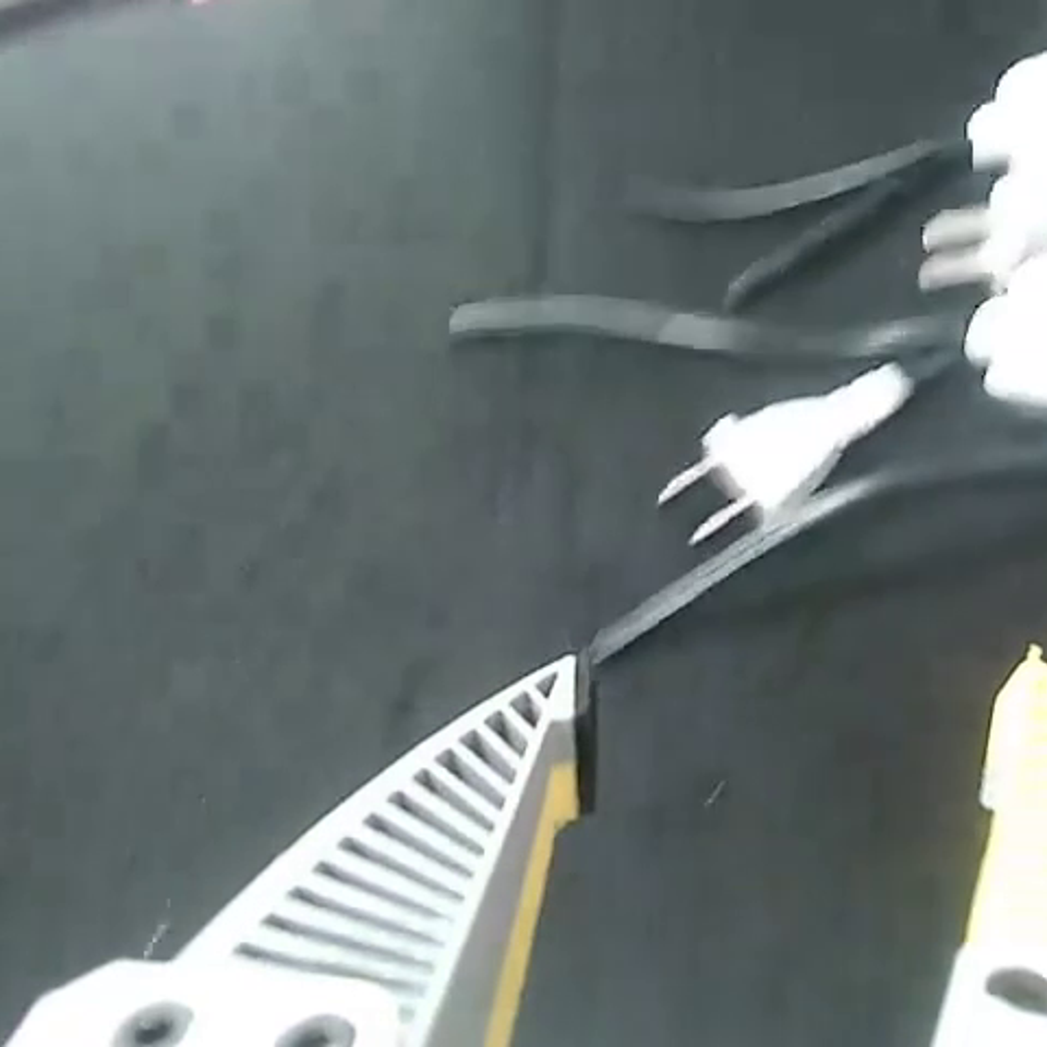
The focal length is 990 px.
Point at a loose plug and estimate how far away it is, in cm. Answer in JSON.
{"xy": [779, 448], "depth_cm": 19.7}
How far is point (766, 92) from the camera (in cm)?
26.8
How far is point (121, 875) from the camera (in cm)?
19.5
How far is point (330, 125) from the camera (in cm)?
30.6
